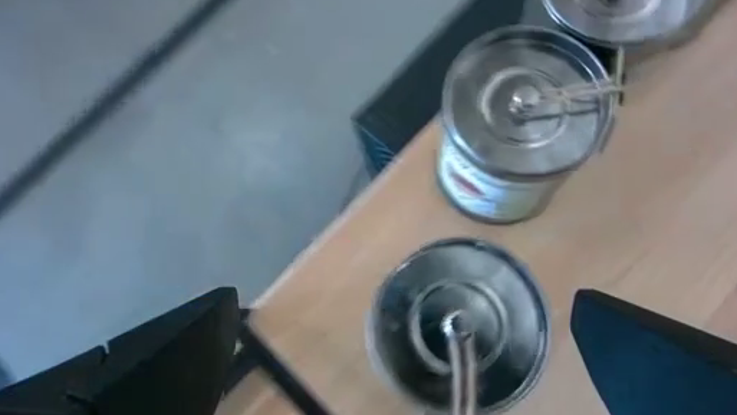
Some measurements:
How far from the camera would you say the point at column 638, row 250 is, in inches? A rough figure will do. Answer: Approximately 11 in
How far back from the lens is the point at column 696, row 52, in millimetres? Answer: Approximately 305 mm
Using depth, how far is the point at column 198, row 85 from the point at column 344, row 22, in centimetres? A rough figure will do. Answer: Approximately 50 cm
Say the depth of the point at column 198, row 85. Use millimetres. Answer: Approximately 1472 mm
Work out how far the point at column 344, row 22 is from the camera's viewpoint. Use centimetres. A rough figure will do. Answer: Approximately 147 cm
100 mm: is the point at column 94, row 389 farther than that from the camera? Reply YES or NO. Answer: NO
